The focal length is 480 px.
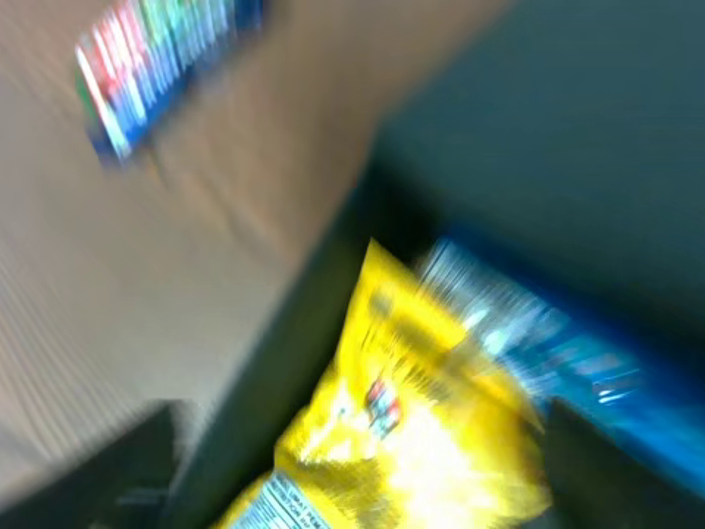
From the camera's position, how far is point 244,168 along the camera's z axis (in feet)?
0.920

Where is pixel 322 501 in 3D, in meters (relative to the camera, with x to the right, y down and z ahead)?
(-0.011, 0.085, 0.171)

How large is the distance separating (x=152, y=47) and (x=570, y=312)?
298mm

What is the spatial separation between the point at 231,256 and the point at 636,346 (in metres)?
0.203

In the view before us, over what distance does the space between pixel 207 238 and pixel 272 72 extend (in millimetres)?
107

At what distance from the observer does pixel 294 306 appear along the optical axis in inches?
6.41

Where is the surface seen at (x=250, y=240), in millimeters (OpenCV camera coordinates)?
(-57, -14, 268)

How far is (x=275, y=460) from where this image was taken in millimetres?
186

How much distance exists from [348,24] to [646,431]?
0.802 feet

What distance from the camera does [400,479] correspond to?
0.537 feet

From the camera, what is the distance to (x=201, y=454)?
6.40 inches

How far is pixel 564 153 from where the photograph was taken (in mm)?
153

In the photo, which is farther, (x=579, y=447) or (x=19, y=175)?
(x=19, y=175)

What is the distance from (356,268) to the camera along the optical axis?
17.4cm

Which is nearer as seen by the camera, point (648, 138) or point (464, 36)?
point (648, 138)

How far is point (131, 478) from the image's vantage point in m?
0.071

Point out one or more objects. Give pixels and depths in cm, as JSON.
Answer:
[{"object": "container wall", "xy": [285, 346], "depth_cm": 16.8}, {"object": "yellow packet", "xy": [401, 412], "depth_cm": 16.9}]

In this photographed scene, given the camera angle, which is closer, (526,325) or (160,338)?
(526,325)
